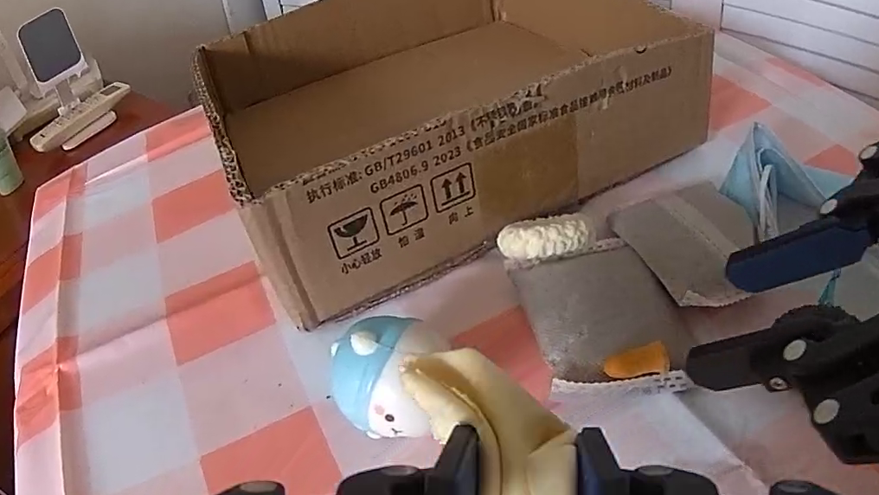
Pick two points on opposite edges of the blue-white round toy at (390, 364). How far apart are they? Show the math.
True size ≈ 4.2 cm
Edges: (390, 316), (390, 436)
Size in pixels = 436 − 316 = 120 px
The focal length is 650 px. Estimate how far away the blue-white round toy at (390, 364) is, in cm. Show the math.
Depth = focal length × true size / size in pixels = 650 × 4.2 / 120 = 22.8 cm
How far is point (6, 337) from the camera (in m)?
0.442
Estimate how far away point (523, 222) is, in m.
0.291
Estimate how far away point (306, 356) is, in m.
0.270
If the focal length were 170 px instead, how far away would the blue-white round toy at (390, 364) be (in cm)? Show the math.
Depth = focal length × true size / size in pixels = 170 × 4.2 / 120 = 6.0 cm
